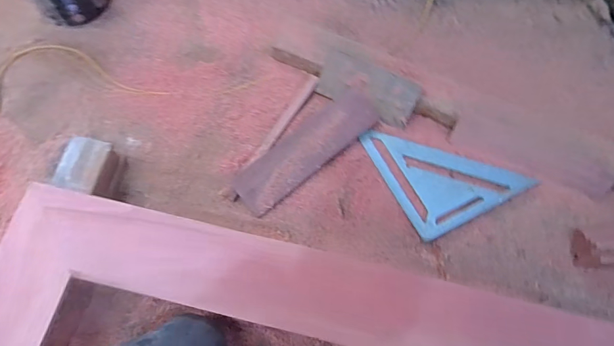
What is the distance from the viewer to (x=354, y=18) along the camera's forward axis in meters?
0.99

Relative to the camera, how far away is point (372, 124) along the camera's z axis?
86.1cm

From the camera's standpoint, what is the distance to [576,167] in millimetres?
834

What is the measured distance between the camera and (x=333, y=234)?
78.1 centimetres

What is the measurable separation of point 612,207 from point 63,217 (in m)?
1.04

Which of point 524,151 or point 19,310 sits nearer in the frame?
point 19,310

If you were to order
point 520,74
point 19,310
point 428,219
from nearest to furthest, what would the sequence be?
point 19,310 → point 428,219 → point 520,74

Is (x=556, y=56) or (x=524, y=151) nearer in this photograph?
(x=524, y=151)

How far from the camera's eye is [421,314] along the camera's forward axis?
62.4cm

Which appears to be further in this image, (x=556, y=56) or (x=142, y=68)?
(x=556, y=56)

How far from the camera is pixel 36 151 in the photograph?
2.669ft

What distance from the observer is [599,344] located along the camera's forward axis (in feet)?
2.08

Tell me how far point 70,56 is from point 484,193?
3.213ft

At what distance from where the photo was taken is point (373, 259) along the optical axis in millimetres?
762

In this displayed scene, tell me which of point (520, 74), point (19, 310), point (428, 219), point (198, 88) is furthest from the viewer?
point (520, 74)

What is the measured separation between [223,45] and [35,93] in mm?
432

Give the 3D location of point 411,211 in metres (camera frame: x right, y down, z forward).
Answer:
(0.217, 0.080, 0.805)

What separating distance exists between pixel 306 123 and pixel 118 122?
1.361 ft

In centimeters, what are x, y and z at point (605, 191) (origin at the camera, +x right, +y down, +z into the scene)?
(62.8, 3.8, 81.8)

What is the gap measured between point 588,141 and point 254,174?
2.367 ft

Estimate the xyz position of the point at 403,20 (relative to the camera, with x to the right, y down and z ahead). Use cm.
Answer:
(25.5, -40.5, 103.1)

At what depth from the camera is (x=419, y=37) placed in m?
0.96

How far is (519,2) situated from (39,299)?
1.22 metres
